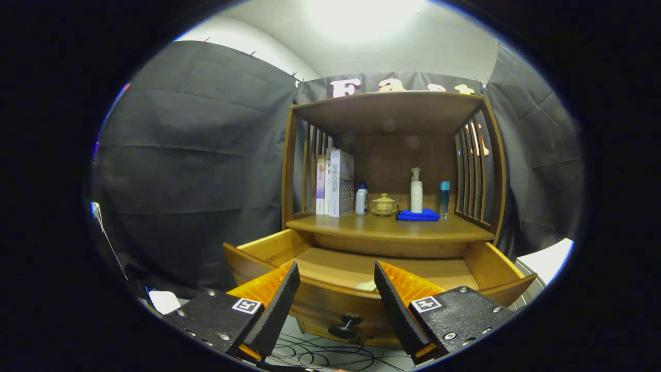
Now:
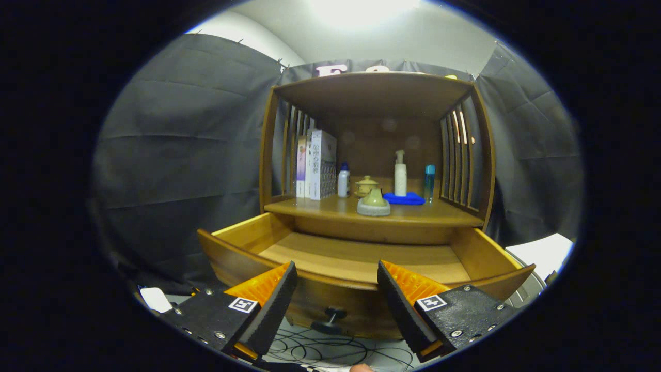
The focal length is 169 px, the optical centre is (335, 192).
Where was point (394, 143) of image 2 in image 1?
[410, 159]
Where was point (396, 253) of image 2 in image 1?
[410, 266]
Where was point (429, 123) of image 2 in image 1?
[443, 138]
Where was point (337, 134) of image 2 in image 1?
[355, 152]
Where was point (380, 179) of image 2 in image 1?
[397, 196]
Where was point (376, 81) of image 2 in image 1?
[390, 100]
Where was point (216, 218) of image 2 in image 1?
[235, 231]
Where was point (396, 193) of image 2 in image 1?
[412, 210]
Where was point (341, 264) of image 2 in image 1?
[358, 278]
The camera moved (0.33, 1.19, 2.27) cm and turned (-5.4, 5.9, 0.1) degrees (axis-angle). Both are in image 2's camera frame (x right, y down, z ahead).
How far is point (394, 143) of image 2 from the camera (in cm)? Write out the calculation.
Match in image 1: (410, 159)
Lens distortion: too large to triangulate
Depth by eye ≈ 62.9 cm
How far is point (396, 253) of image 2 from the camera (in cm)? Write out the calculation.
Match in image 1: (410, 266)
Lens distortion: too large to triangulate
Depth by eye ≈ 38.5 cm
